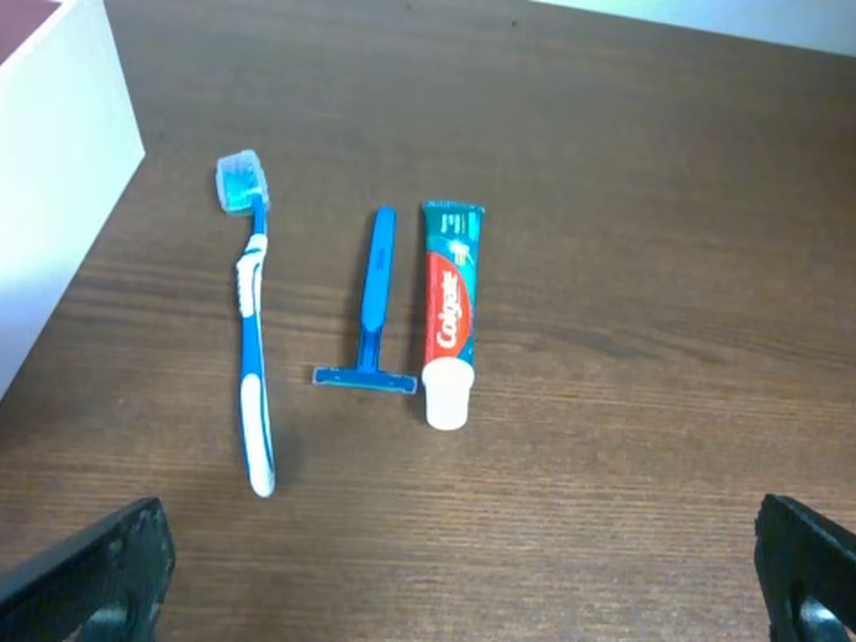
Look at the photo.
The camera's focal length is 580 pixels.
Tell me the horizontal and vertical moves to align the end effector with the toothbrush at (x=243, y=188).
11 cm left and 1 cm up
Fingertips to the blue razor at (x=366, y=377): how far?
~16 cm
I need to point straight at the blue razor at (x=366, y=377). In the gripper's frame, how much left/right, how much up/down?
4 cm left and 6 cm down
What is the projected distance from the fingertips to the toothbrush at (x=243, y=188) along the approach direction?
~23 cm
